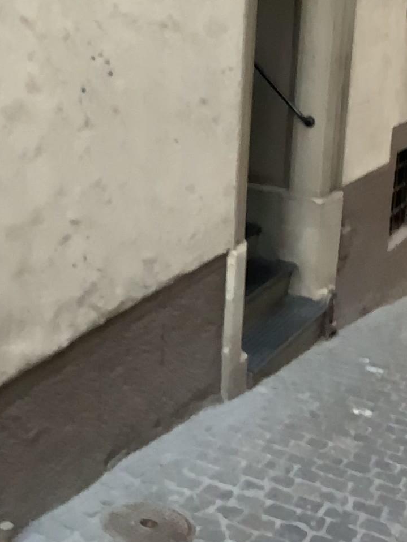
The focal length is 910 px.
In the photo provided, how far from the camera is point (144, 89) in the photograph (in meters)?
2.94

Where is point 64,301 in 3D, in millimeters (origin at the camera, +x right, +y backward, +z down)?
(-417, -2742, 90)

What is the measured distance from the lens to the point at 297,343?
15.2 feet

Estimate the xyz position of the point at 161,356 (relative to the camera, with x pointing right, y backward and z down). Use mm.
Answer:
(-157, -3458, 319)

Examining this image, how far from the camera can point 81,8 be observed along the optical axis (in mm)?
2531

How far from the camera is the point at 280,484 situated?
3145 millimetres

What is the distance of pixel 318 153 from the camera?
16.2ft

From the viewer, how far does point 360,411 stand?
3.90 m

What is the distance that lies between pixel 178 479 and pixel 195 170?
1121 millimetres

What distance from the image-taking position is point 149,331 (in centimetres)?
333

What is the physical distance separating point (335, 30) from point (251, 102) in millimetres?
591

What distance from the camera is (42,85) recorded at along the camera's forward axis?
2.44m

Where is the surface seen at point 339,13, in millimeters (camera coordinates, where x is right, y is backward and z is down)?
(721, -4690, -1360)

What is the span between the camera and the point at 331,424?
12.2ft
